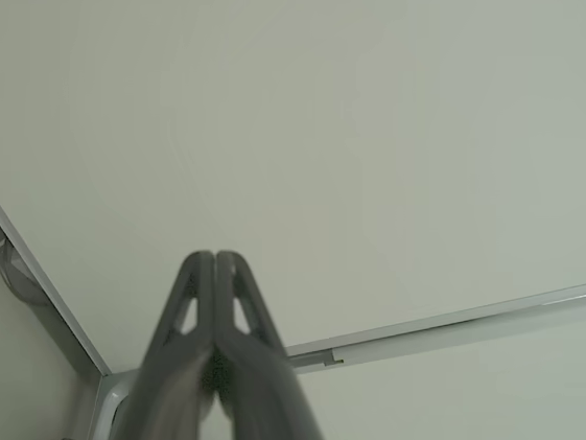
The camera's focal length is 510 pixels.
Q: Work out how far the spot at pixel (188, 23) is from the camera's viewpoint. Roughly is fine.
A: 0.62 m
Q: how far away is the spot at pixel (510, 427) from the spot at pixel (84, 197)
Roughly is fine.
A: 0.93 m
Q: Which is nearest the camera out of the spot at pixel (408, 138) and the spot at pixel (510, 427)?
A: The spot at pixel (408, 138)
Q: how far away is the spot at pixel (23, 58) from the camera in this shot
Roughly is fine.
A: 0.62 m
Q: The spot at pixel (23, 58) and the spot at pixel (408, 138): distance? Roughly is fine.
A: 0.52 m
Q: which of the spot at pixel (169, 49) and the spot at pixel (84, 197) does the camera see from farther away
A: The spot at pixel (84, 197)
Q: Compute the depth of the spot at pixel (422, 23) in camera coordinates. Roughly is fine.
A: 0.64 m
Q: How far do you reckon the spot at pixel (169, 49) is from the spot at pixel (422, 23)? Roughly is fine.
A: 0.31 m
